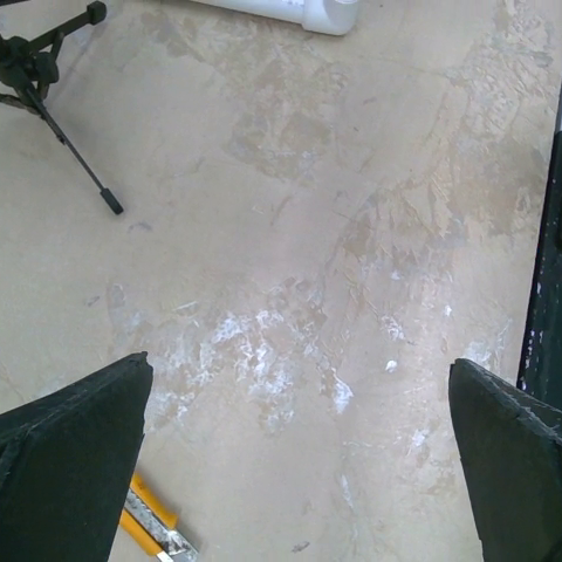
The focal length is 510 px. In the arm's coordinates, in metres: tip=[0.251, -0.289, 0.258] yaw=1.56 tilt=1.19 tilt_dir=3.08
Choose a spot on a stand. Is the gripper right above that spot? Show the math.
Stand: at (14, 63)
Going straight down, the gripper lands at: (272, 426)
Offset right in the image ≈ -0.190 m
Offset up in the image ≈ 0.231 m
Image right, in the arm's axes = (cos(yaw), sin(yaw)) = (cos(1.56), sin(1.56)) = (0.011, 1.000)
Image up, in the arm's axes = (-sin(yaw), cos(yaw)) = (-1.000, 0.011)
Move = offset right × image right + offset up × image up = -0.190 × (0.011, 1.000) + 0.231 × (-1.000, 0.011) = (-0.233, -0.187) m
Target = tip + move = (0.251, -0.289) + (-0.233, -0.187) = (0.018, -0.476) m
Distance to move = √((-0.233)² + (-0.187)²) = 0.299 m
Lined up (within 0.02 m)? 0.299 ≥ 0.02, so no
